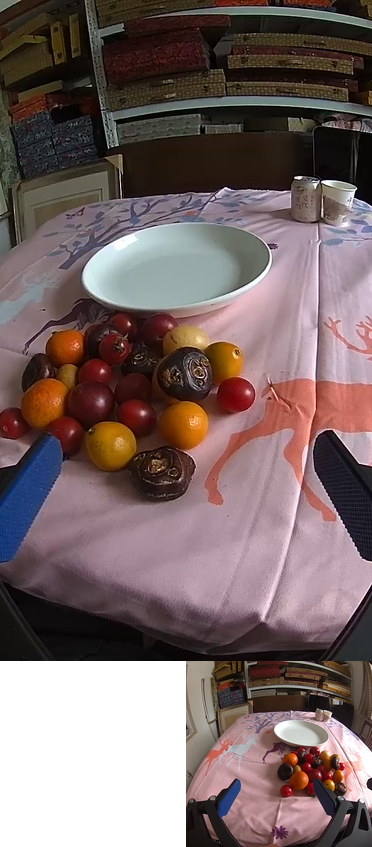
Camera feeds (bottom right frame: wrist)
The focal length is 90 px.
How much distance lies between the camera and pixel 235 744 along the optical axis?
364 mm

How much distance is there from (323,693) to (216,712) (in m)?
1.92

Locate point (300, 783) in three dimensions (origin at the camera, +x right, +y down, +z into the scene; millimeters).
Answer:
(48, 65, 185)

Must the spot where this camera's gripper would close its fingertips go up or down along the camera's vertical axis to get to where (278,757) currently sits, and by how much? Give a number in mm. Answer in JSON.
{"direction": "up", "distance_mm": 26}

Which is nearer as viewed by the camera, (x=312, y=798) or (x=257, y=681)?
(x=312, y=798)

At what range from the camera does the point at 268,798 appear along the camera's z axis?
18.7 centimetres

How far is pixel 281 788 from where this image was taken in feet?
0.62

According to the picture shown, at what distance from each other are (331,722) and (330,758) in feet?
1.54

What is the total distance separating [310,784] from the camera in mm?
191

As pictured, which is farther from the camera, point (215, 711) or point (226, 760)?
point (215, 711)

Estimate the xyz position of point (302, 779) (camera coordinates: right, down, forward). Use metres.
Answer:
(0.053, 0.057, 0.187)

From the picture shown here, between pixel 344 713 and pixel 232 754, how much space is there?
5.684 ft

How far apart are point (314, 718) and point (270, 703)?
868 millimetres

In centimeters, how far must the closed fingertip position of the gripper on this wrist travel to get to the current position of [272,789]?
9.5

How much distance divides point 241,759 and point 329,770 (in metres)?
0.29

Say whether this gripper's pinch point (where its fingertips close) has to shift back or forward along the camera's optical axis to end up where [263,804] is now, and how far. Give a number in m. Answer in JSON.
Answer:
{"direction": "forward", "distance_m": 0.043}

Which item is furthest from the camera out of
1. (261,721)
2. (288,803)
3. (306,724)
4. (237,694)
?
(237,694)

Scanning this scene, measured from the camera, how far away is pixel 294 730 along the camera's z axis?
0.44 meters

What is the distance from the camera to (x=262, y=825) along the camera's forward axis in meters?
0.13

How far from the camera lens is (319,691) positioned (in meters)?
1.10

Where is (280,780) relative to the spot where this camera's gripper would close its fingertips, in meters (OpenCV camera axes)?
(0.008, 0.035, 0.099)

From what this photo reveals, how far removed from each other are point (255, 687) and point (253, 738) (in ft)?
3.80

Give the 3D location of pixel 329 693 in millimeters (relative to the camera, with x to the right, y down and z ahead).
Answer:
(917, -1083, 1123)

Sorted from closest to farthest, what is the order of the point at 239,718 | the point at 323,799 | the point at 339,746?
the point at 323,799, the point at 339,746, the point at 239,718

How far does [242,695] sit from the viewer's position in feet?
3.74

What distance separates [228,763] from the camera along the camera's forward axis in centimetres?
27.4

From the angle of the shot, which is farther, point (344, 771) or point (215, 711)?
point (215, 711)
